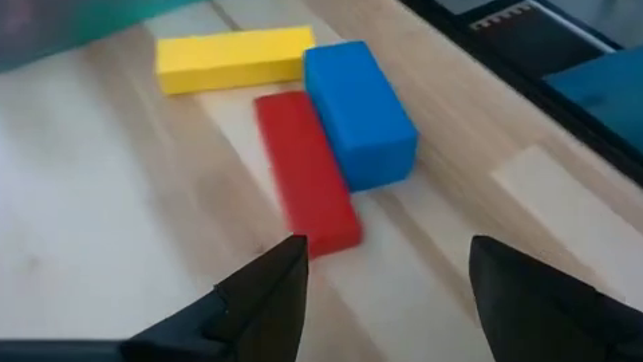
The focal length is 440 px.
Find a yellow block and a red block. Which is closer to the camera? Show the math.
Yellow block: pixel (236, 59), depth ≈ 20.7 cm
Red block: pixel (308, 173), depth ≈ 16.9 cm
Compare the depths: 16.9 < 20.7
Closer: red block
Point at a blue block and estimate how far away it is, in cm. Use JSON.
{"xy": [361, 113], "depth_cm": 17.2}
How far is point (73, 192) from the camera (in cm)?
17.3
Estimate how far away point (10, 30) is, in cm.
19.7
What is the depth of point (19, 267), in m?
0.153
